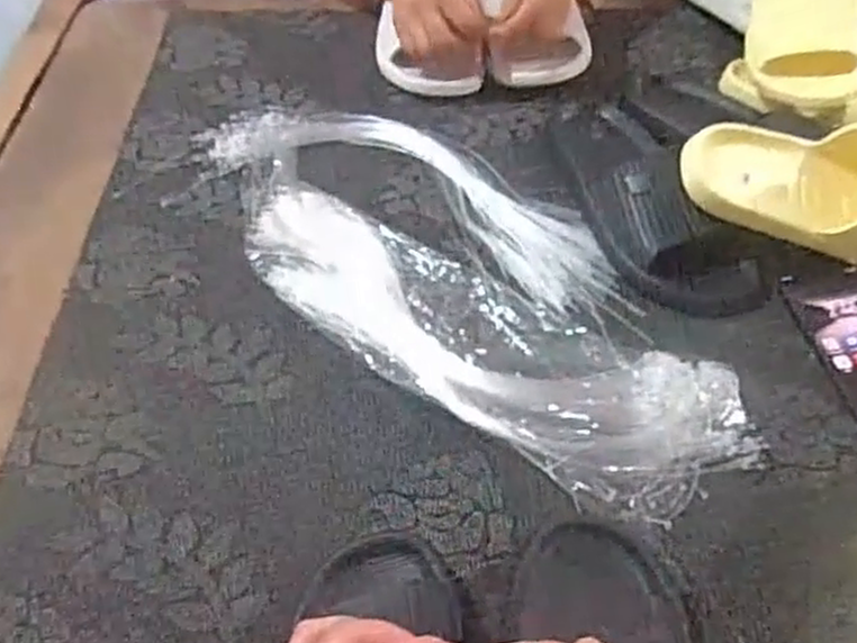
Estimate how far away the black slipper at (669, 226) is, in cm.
74.7
